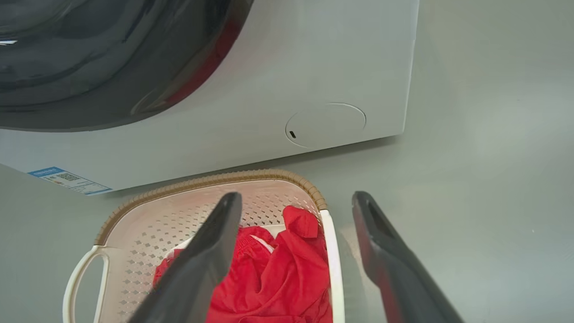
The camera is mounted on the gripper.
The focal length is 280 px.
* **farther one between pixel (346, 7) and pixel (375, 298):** pixel (375, 298)
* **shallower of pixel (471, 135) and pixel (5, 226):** pixel (471, 135)
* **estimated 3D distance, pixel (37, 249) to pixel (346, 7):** 0.797 metres
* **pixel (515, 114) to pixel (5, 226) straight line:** 1.126 metres
